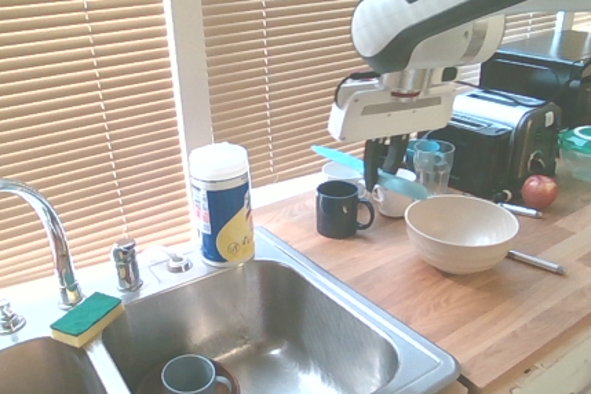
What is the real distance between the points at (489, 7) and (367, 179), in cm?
39.8
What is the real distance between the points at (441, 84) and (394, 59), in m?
0.204
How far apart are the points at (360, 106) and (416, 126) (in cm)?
11.3
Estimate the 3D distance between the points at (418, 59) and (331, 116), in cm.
17.7
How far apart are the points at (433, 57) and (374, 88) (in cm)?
13.7
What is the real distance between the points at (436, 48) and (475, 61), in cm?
7.4
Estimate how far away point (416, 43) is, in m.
0.571
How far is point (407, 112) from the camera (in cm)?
78.5
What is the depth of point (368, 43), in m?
0.606
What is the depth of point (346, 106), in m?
0.738
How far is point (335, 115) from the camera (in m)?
0.755
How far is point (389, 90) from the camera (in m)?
0.755
